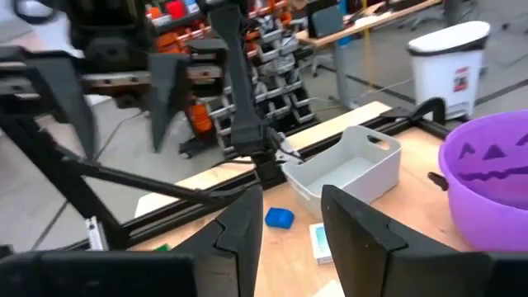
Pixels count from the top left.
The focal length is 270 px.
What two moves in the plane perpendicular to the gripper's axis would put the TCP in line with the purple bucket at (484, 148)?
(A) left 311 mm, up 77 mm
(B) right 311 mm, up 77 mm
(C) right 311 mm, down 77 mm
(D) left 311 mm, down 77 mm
(C)
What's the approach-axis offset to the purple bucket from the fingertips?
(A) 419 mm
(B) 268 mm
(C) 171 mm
(B)
